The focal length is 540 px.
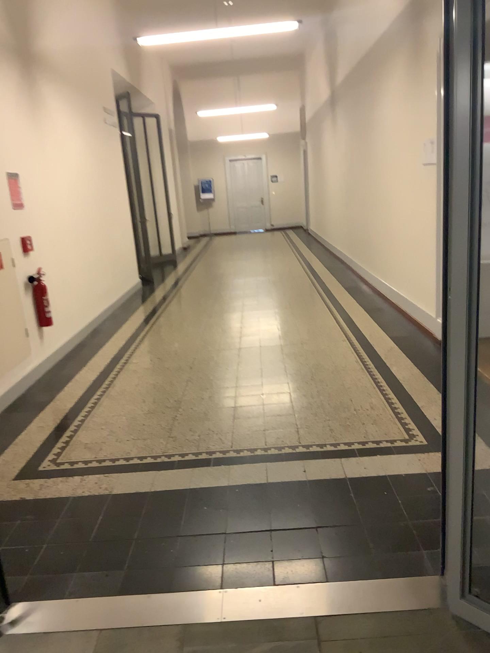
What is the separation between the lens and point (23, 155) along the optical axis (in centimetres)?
470

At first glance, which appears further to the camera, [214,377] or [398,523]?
[214,377]

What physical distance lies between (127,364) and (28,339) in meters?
0.86

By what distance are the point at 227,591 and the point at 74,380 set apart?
9.84ft

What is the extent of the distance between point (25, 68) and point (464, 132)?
4.48 meters

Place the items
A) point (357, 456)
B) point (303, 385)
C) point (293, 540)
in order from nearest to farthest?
point (293, 540) → point (357, 456) → point (303, 385)

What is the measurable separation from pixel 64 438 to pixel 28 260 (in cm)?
189

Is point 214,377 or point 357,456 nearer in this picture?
point 357,456

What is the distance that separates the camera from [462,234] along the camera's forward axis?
158 cm

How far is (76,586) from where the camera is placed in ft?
7.02

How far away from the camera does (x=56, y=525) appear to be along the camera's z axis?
2.56 metres

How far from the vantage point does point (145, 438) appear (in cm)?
339

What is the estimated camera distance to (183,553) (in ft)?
7.48

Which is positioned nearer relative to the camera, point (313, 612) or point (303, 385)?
point (313, 612)

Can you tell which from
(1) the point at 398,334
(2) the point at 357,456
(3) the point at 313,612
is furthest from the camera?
(1) the point at 398,334

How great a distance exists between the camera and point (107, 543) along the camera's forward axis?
2395mm

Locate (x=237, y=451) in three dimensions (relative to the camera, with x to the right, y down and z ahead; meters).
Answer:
(-0.04, 0.76, 3.13)

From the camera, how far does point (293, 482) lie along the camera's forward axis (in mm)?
2785

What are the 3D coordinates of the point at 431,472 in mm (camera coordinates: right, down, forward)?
(946, 771, 2740)

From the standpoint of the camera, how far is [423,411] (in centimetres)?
348

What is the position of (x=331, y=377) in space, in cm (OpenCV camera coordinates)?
(68, 45, 422)

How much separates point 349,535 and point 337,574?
0.84 feet

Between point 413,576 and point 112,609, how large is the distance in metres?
1.12
